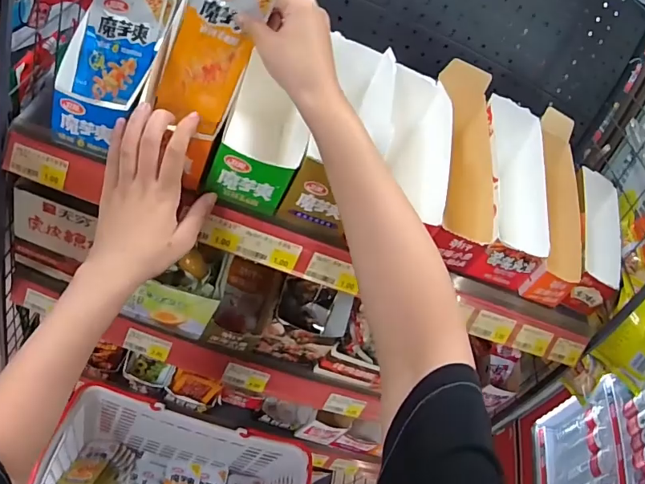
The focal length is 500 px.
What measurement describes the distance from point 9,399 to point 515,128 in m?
0.67

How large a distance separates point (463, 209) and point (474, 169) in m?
0.05

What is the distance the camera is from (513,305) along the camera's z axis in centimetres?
56.4

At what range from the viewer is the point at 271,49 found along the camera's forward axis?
0.37 m

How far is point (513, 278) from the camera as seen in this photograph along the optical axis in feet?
1.82

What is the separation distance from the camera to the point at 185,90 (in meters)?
0.44

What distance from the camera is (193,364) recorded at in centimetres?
75.0

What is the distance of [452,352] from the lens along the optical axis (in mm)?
353

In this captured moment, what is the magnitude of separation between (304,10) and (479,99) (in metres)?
0.31

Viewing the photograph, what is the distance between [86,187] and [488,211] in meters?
0.44

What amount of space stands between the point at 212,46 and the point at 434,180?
0.848 feet

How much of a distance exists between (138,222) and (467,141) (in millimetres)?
413

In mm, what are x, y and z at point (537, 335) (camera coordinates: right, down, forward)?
(274, 118, 562)

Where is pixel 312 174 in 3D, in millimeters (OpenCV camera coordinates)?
(-8, -59, 435)

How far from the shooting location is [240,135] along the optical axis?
51.7 centimetres

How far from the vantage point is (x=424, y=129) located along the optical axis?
53.9 centimetres

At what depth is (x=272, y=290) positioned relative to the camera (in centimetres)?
68.4

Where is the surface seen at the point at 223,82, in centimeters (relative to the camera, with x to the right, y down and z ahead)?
(-9.0, -15.0, 44.2)
